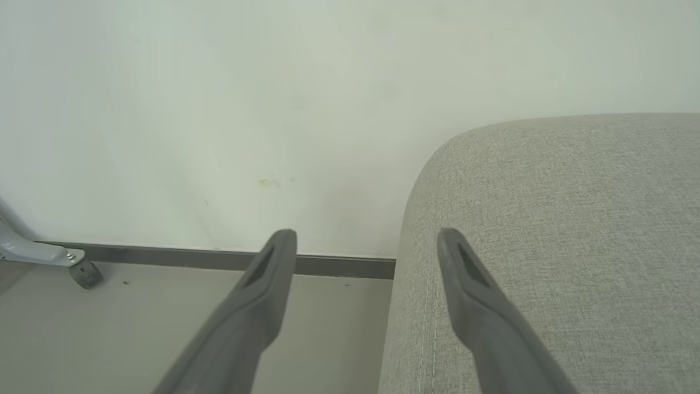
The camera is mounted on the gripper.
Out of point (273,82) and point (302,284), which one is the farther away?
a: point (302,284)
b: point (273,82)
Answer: a
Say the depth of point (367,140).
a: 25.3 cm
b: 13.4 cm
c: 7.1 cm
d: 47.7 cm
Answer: d
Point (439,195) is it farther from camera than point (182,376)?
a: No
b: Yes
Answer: b
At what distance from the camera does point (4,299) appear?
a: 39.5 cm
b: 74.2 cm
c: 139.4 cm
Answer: b
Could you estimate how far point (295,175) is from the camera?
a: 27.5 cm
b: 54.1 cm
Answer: b
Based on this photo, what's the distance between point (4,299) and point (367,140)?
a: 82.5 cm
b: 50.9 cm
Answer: a
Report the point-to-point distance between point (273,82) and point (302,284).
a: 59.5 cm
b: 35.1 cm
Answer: b
